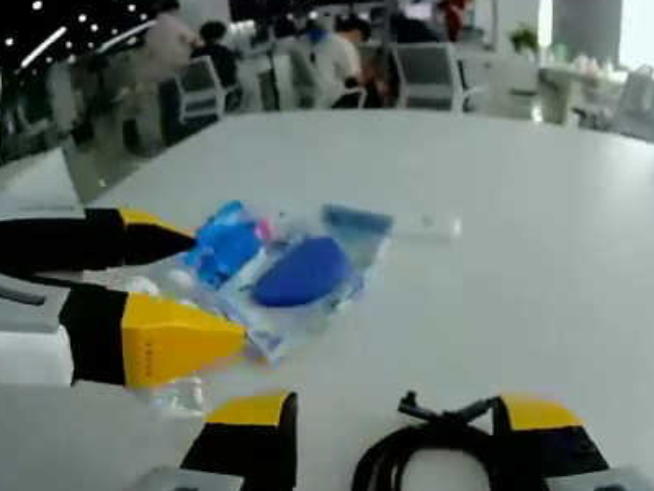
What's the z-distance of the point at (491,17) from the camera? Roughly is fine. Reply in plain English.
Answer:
The point at (491,17) has a depth from the camera of 4.1 m.
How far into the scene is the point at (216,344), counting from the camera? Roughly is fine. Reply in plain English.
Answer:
The camera sees the point at (216,344) at a depth of 0.1 m.
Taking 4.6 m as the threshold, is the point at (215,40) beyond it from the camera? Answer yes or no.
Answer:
no
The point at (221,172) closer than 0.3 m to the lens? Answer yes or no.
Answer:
no
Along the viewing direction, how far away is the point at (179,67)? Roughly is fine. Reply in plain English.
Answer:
The range from the camera to the point at (179,67) is 2.5 m.
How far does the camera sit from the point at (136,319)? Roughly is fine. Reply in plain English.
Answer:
The point at (136,319) lies at roughly 0.1 m from the camera.
